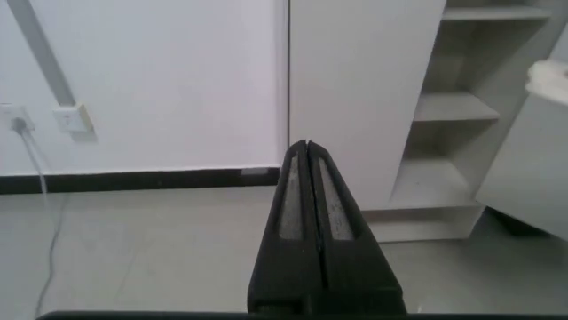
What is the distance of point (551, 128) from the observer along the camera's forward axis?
0.58 m

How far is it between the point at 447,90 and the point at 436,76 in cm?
6.5

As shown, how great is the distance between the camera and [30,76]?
777mm

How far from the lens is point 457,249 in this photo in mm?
854

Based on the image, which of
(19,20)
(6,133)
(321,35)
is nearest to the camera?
(321,35)

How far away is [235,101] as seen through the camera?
85.5cm

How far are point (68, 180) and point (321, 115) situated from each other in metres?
0.89

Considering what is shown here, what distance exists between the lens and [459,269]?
80.5 cm

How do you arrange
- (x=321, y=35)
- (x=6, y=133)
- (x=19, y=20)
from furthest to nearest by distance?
(x=6, y=133) → (x=19, y=20) → (x=321, y=35)

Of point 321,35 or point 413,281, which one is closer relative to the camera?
point 321,35

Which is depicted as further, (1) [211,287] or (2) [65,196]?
(2) [65,196]

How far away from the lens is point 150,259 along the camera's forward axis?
2.628ft

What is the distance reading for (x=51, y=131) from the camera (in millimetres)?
864

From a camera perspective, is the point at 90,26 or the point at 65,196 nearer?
the point at 90,26

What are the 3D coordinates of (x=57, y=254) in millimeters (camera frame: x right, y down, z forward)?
(-644, 259, 809)

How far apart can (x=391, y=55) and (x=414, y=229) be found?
570mm

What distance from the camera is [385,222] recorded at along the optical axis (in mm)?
871

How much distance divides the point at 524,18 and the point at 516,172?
33.8 centimetres

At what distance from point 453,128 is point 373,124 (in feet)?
1.36

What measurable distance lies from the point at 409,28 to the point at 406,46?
0.103 feet

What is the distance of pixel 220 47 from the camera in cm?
77.2

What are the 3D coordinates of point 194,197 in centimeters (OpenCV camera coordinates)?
(-29.6, 11.4, 96.7)

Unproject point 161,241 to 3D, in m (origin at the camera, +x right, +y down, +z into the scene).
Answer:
(-0.356, 0.229, 0.845)
